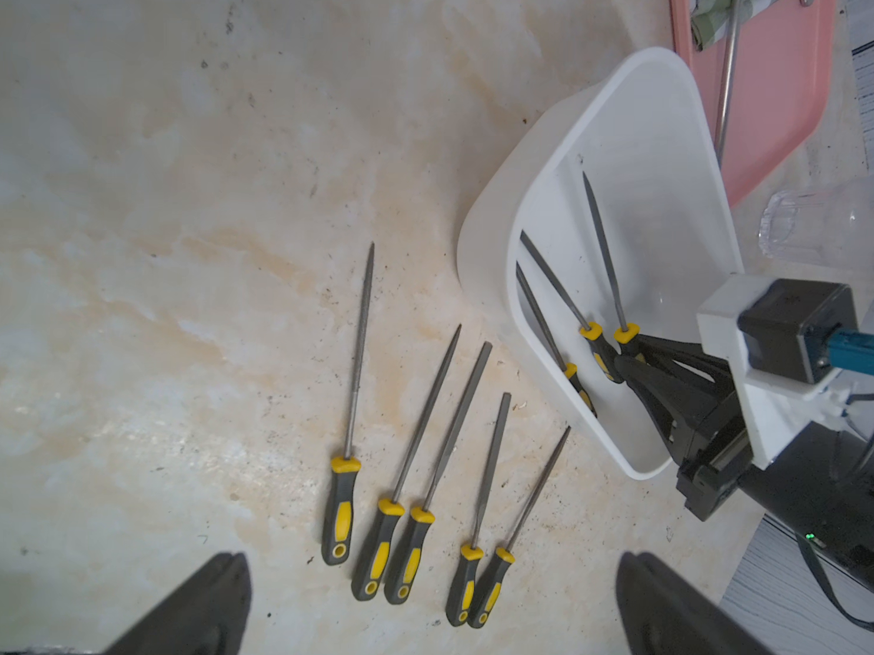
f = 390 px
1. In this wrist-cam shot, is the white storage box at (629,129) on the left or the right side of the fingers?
Right
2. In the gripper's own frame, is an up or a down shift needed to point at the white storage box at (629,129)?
Up
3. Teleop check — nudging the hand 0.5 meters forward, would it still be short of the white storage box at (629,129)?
No
